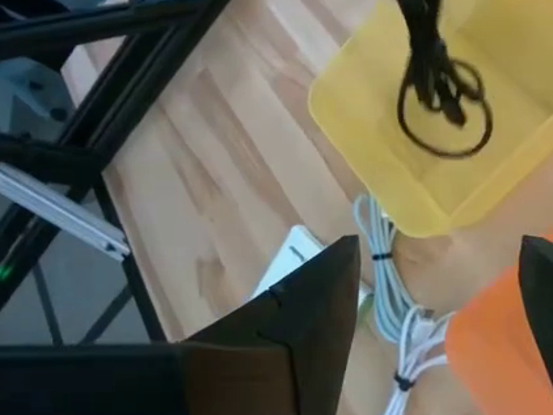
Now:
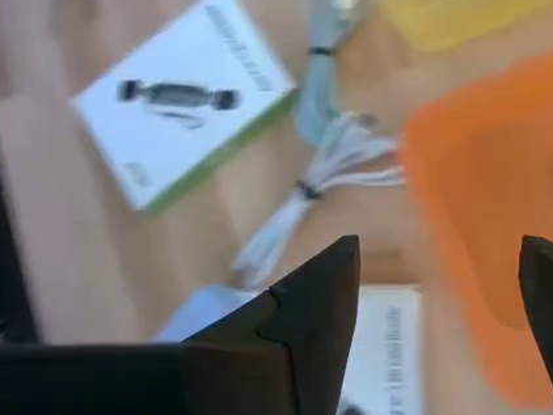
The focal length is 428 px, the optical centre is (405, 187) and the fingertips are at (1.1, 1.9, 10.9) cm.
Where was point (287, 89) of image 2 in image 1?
[363, 300]
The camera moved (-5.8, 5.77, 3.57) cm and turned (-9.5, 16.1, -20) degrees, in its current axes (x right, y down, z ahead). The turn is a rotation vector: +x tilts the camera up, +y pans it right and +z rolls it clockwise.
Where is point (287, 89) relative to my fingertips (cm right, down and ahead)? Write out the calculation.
Same point in image 1: (363, 300)
Lens distortion: small
With the camera's turn undone = (363, 300) rotated by (9.5, -16.1, 20) degrees = (213, 190)
Shift in y = 190 - 89 = 101 px
Pixels from centre = 190 - 187 = 3 px
Depth = (focal length · move down - pixels from centre · move ahead) / shift = (428 · 5.77 - 3 · 3.57) / 101 = (2469.56 - 10.71) / 101 = 2458.85 / 101 = 24.3 cm
Right of the camera = (x - centre x) · depth / focal length = (287 - 405) · 24.3 / 428 = -6.7 cm
Down from the camera = (y - centre y) · depth / focal length = (89 - 187) · 24.3 / 428 = -5.6 cm
From the fingertips = (right, down, depth) - fingertips = (-6.7, -5.6, 24.3) - (1.1, 1.9, 10.9) = (-7.8, -7.5, 13.4) cm
Between the fingers? no
